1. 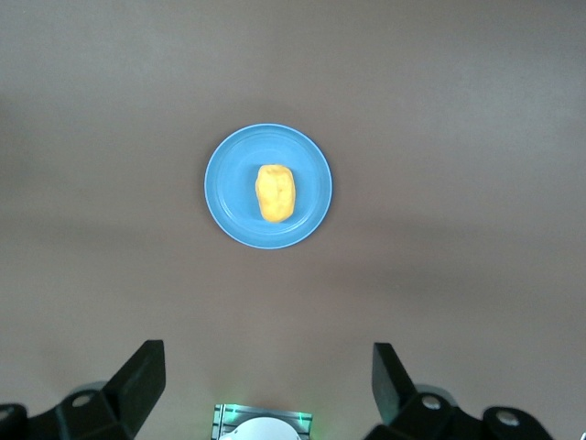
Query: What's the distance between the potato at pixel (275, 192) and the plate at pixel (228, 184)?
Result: 0.087m
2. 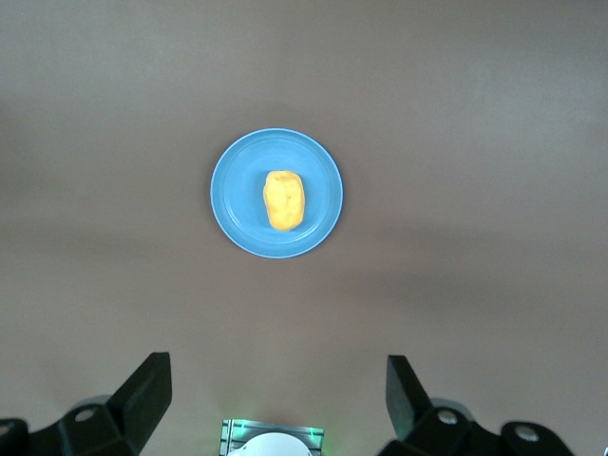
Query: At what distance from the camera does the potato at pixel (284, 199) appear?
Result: 0.533m
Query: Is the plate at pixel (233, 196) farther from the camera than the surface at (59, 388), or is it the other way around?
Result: The surface at (59, 388)
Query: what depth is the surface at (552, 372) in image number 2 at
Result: 0.680m
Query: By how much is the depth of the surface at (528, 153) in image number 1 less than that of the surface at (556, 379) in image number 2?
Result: 0.112m
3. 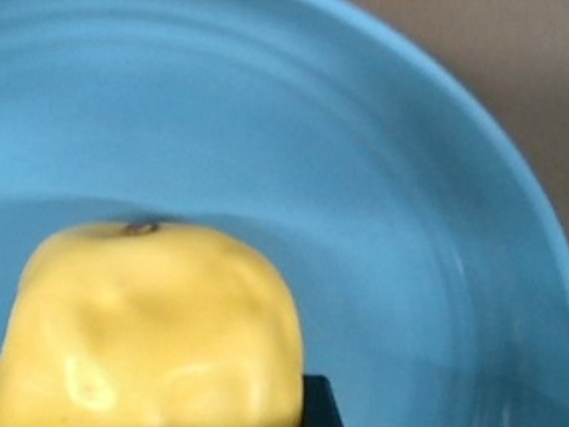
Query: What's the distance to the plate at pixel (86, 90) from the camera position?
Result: 0.155m
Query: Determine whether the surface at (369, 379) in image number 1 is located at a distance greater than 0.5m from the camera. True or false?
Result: True
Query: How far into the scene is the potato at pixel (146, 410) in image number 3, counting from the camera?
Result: 0.134m
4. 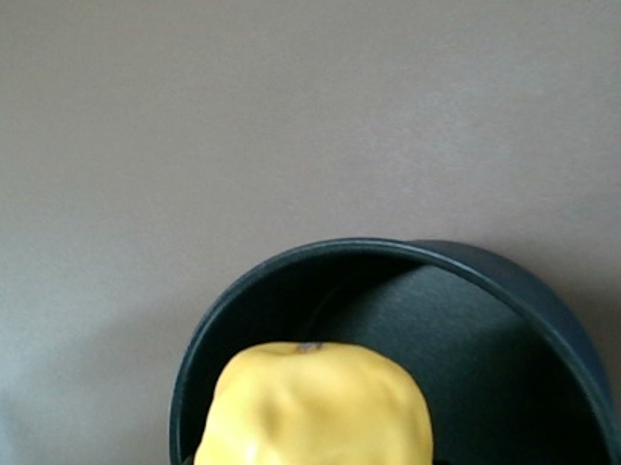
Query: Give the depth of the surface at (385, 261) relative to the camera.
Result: 0.268m
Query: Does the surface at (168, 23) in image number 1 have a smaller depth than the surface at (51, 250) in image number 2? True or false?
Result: True
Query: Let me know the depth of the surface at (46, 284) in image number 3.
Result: 0.141m
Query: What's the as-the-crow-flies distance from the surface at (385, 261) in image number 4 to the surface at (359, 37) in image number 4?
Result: 0.108m
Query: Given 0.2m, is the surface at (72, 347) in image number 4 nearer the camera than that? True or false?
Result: False
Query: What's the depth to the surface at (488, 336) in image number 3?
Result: 0.177m
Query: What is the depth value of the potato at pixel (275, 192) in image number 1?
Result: 0.532m
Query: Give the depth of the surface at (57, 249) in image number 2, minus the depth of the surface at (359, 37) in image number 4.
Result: 0.308m
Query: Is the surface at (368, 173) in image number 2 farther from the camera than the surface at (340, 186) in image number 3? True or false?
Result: True
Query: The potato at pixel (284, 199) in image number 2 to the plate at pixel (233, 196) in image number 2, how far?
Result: 0.091m
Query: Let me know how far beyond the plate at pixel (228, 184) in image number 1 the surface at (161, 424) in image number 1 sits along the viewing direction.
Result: 0.134m
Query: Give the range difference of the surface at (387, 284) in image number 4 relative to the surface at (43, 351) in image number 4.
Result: -0.129m
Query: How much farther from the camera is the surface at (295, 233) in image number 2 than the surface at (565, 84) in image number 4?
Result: 0.344m
